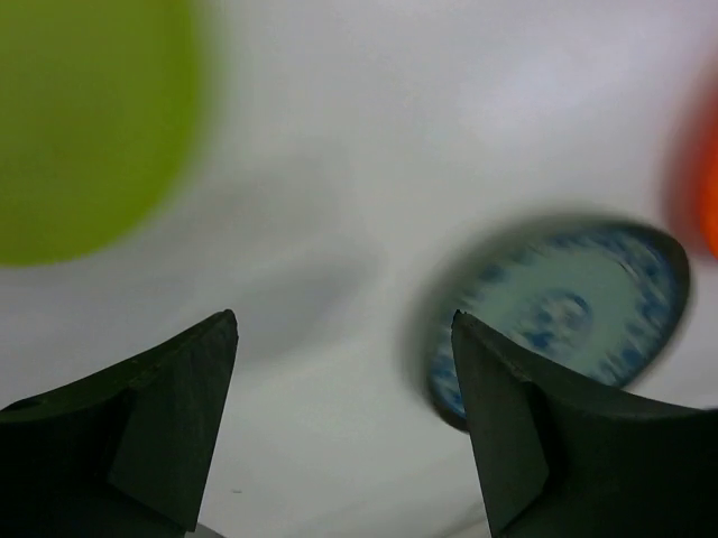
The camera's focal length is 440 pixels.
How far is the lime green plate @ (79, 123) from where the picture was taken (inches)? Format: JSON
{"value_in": 5.6}
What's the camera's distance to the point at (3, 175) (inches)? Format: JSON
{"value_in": 5.8}
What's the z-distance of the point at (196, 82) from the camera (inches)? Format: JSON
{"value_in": 5.7}
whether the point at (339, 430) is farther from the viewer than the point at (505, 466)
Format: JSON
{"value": true}
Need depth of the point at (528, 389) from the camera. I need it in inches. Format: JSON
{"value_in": 3.3}
